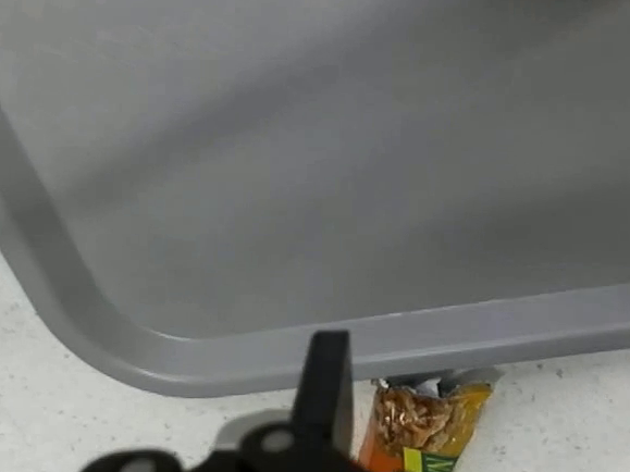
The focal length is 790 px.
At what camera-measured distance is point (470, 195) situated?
0.289 m

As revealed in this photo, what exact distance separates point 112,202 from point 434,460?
0.551 ft

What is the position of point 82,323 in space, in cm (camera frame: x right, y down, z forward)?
(-9.3, 3.6, 33.6)

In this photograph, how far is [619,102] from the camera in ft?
0.856

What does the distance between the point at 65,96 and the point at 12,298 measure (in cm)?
10.4

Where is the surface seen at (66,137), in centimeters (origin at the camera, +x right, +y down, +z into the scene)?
(-8.9, -3.5, 30.5)

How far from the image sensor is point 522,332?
30.4cm

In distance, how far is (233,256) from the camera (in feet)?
1.055

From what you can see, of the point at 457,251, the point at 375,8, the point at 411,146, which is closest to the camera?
the point at 375,8

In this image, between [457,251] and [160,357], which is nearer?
[457,251]

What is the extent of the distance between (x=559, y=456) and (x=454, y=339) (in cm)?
9.5

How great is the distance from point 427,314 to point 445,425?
4.9 cm

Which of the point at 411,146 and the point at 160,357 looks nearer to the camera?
the point at 411,146

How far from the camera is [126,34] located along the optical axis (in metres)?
0.279

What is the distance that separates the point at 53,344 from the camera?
1.198 feet

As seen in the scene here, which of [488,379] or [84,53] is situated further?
[488,379]

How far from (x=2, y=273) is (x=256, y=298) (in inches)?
4.17

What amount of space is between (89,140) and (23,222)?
41 millimetres

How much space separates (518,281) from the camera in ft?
1.003

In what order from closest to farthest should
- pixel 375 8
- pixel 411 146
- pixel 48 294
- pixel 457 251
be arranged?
pixel 375 8, pixel 411 146, pixel 457 251, pixel 48 294

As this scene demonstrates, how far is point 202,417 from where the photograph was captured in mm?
377

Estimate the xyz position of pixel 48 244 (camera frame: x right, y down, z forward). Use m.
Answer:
(-0.101, 0.004, 0.322)

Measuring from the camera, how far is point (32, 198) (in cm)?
31.4
